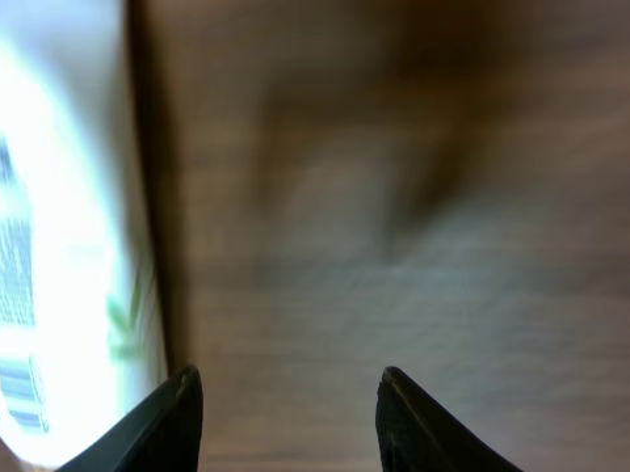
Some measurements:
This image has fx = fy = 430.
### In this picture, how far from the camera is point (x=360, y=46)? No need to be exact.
It's 4 inches away.

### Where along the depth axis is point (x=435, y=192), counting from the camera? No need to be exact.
I'd estimate 4 inches.

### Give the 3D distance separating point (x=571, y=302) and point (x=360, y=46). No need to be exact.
It comes to 3 inches.

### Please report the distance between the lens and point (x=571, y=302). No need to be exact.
Its depth is about 5 inches.

